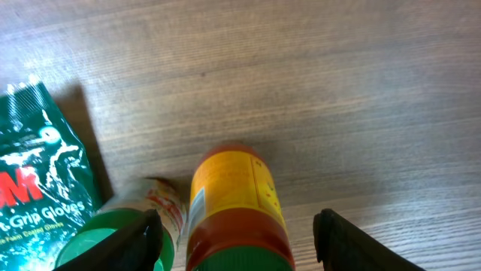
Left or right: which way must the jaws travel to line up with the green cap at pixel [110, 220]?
left
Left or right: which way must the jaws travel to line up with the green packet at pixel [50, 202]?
left
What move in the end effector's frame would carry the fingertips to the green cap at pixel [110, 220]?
left: 0.078 m, down: 0.039 m and forward: 0.039 m
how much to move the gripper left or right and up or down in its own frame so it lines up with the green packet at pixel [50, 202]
left: 0.161 m and down: 0.068 m
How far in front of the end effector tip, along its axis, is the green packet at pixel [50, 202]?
0.088 m
